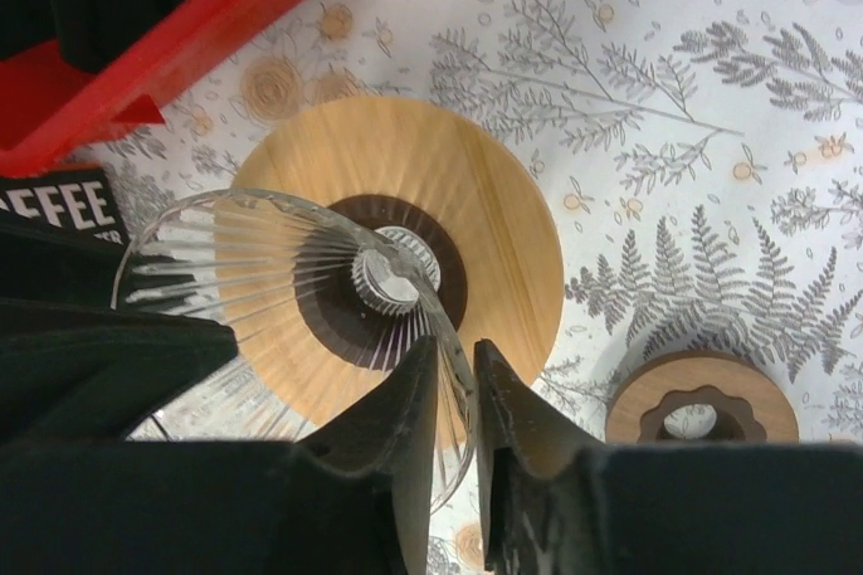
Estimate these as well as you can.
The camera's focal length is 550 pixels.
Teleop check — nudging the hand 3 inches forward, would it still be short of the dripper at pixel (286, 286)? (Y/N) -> N
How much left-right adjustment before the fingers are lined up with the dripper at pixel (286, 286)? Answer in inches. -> About 2.2 inches to the left.
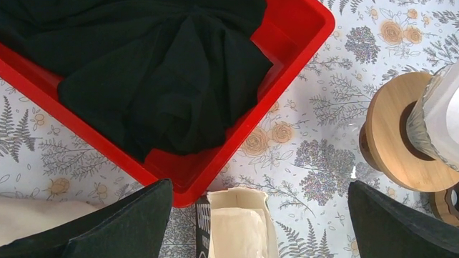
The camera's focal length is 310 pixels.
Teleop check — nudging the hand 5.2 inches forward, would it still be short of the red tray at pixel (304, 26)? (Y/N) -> Y
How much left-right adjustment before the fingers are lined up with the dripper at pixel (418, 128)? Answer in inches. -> About 5.2 inches to the right.
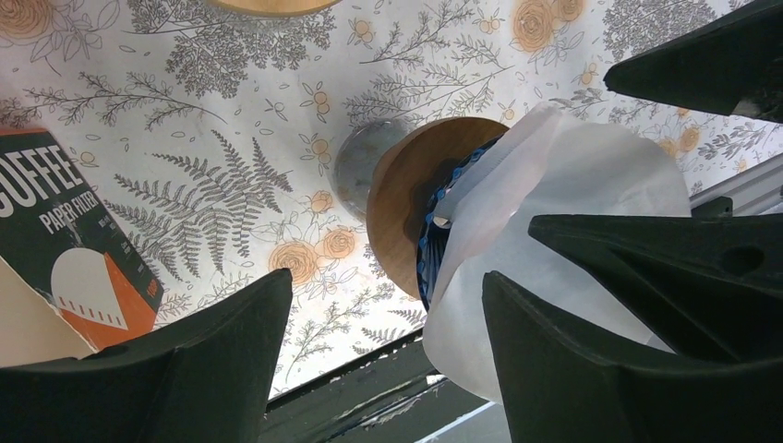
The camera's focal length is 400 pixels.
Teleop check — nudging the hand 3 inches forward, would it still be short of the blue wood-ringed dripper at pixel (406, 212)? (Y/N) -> N
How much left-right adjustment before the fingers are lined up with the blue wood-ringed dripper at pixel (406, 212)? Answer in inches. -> About 0.3 inches to the right.
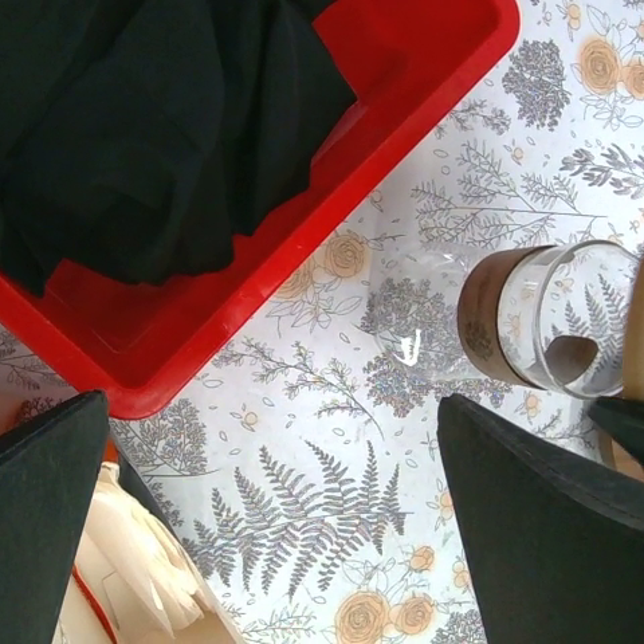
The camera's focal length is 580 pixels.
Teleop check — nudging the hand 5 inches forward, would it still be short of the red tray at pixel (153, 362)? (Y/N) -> N
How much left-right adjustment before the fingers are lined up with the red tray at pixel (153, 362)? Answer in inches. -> About 2.2 inches to the left.
